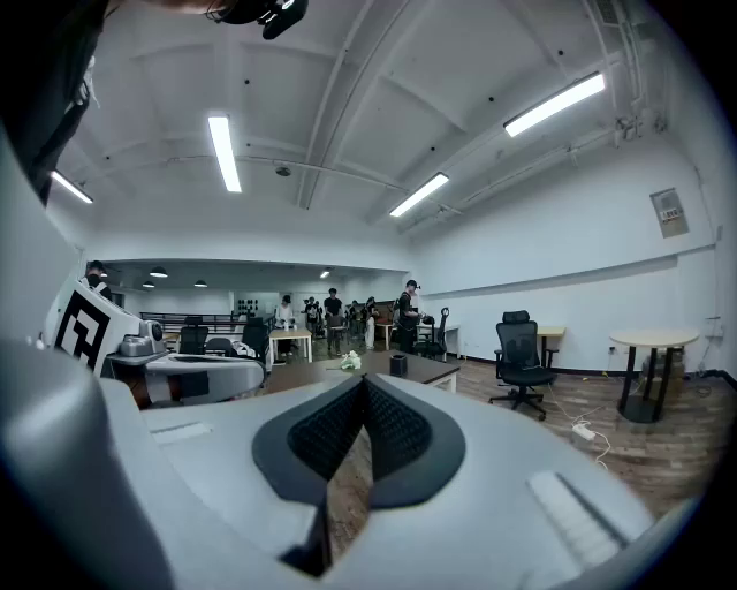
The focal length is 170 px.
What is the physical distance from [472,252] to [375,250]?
218.0cm

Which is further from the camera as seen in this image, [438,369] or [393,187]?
[393,187]

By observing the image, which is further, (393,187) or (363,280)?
(363,280)

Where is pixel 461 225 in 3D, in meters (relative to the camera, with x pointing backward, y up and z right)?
(-3.297, 1.394, 2.037)

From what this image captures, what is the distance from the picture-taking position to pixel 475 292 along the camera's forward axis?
320.7cm

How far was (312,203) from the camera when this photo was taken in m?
3.365

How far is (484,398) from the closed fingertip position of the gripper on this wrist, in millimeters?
2583

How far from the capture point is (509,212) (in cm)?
237.6

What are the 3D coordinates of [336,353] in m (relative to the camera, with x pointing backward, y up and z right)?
(-4.517, -1.676, -0.761)

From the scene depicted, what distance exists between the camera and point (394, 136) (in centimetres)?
193.6

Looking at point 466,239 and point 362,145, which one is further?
point 466,239

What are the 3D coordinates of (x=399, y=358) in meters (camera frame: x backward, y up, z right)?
(-1.120, -0.458, 0.229)

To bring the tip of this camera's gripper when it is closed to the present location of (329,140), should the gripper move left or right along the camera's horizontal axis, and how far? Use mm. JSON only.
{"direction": "left", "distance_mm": 468}

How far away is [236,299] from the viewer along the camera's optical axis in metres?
4.734

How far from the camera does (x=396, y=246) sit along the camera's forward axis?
450.5 centimetres

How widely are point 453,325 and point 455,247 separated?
5.569 feet

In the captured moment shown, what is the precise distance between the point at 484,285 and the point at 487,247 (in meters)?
0.724

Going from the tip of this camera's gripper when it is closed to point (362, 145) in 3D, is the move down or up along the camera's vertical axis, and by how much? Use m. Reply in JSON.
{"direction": "up", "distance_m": 2.170}

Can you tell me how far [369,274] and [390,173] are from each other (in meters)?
4.204

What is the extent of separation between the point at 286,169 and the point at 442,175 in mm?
1980

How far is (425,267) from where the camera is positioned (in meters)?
4.300

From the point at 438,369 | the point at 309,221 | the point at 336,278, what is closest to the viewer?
the point at 438,369

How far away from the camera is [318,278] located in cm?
584.5

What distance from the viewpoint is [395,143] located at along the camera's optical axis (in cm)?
205.5

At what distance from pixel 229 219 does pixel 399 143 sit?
328.6 cm

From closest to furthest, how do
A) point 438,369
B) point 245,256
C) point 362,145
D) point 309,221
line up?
point 438,369, point 362,145, point 245,256, point 309,221

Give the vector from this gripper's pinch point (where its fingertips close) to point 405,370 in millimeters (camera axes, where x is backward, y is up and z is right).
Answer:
(-1055, -513, 298)
